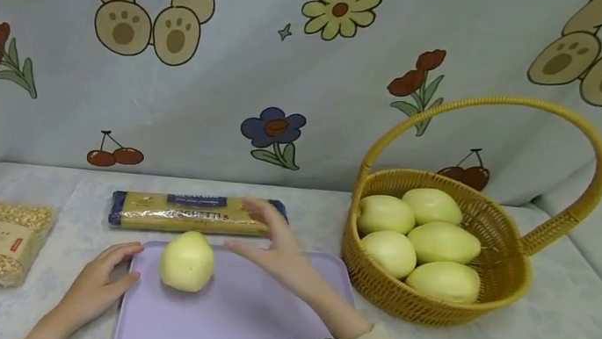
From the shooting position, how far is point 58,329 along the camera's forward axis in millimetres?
398

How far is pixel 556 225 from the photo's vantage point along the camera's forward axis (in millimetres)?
587

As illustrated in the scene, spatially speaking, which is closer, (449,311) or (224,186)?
(449,311)

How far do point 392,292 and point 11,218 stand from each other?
515 mm

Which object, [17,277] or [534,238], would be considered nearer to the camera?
[17,277]

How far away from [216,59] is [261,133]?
0.152 meters

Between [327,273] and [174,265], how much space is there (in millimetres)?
219

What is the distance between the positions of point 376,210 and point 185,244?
0.291 m

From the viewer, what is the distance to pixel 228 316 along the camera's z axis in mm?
501

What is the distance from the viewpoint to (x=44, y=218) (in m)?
0.520

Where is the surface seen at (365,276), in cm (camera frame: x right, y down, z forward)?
(8.2, 15.6, 56.7)

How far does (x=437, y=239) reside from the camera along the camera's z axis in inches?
24.57

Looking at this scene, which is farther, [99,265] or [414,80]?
[414,80]

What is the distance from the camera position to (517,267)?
608mm

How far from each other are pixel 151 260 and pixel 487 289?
466mm

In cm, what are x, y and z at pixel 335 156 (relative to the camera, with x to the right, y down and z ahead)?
(5.4, -2.3, 73.6)

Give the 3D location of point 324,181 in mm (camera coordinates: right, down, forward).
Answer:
(39, 25, 776)

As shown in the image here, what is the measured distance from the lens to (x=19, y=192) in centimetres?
59.8

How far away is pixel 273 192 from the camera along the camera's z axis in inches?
27.91

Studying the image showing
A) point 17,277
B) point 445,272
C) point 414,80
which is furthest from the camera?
point 414,80

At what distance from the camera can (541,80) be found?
70.8 cm

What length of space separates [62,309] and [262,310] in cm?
24.9

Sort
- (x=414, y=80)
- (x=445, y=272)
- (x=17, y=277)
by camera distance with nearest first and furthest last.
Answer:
(x=17, y=277) < (x=445, y=272) < (x=414, y=80)
